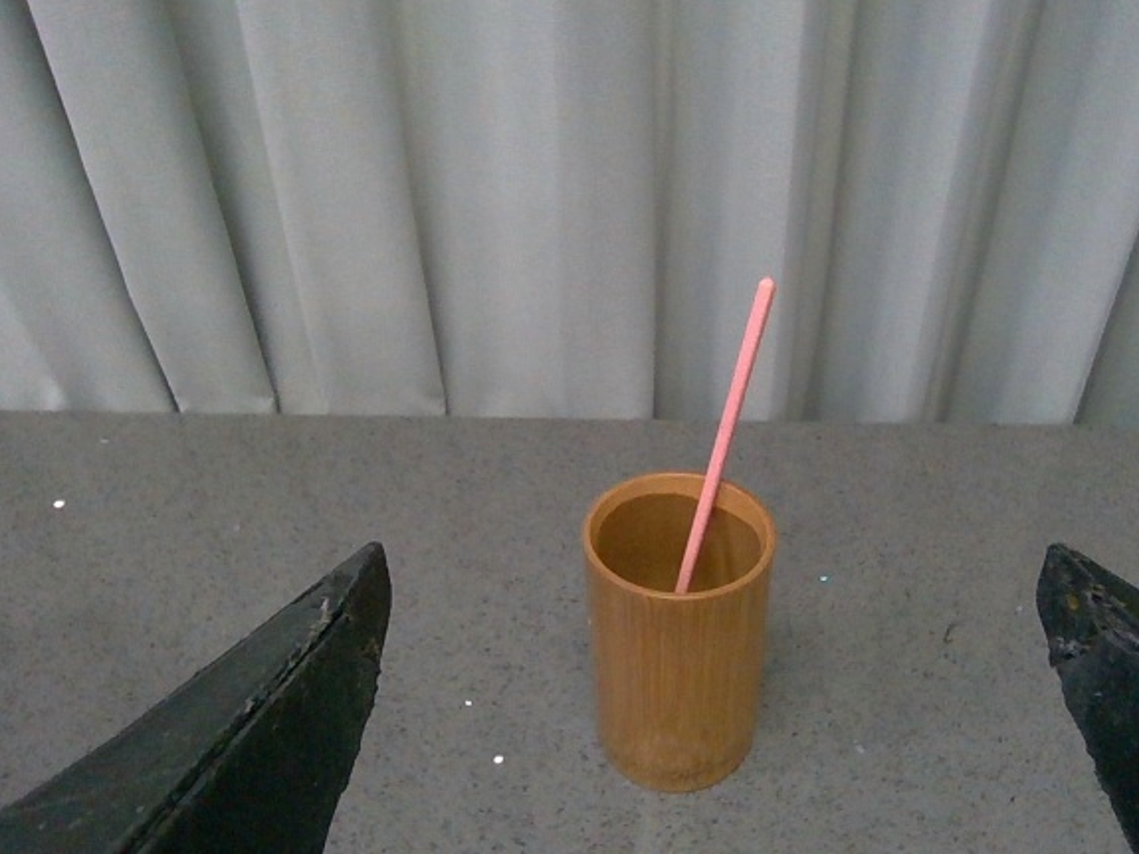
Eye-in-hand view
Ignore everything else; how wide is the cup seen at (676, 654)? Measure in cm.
7.3 cm
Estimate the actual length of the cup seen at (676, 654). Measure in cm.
14.9 cm
